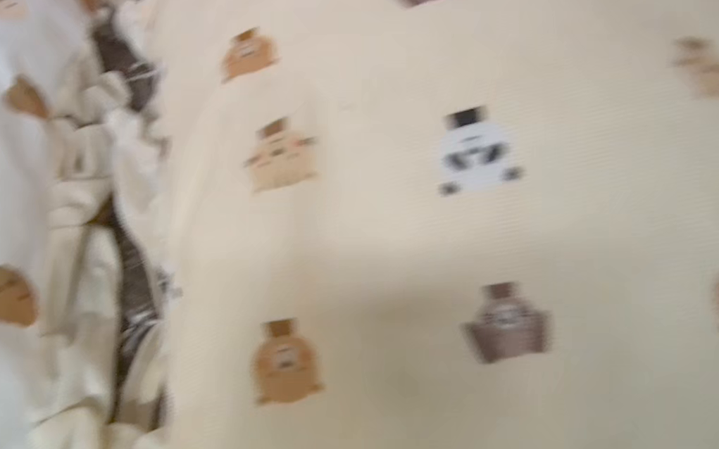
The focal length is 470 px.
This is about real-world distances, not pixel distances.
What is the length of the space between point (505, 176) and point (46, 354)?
0.255 metres

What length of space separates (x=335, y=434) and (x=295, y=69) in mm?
151

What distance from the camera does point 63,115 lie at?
0.324 meters

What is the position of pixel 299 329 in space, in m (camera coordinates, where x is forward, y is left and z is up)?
(0.187, 0.025, -0.040)

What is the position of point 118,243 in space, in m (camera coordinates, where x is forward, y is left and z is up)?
(0.321, 0.176, -0.012)

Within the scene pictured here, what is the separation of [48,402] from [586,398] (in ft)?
0.873

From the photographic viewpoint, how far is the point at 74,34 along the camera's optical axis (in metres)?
0.353

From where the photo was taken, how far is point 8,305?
23.2 cm

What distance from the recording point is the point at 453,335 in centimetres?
19.1

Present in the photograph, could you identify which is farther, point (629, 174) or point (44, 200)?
point (44, 200)

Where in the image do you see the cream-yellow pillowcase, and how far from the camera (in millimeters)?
[508,204], 200 millimeters

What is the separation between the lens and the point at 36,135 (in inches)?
11.47

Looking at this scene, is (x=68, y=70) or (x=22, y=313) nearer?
(x=22, y=313)

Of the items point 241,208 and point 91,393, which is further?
point 91,393

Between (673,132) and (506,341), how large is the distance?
0.091 m

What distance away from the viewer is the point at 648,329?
189mm

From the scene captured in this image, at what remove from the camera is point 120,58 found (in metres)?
0.406

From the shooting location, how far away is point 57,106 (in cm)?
32.0
